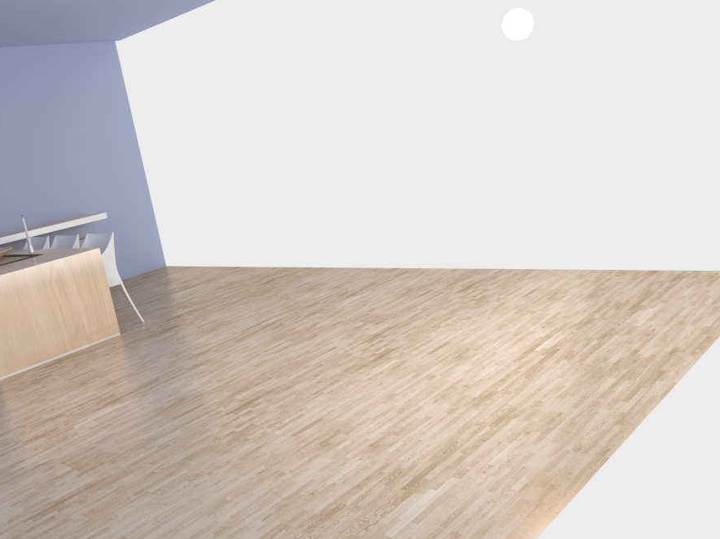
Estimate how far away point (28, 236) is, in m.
6.165
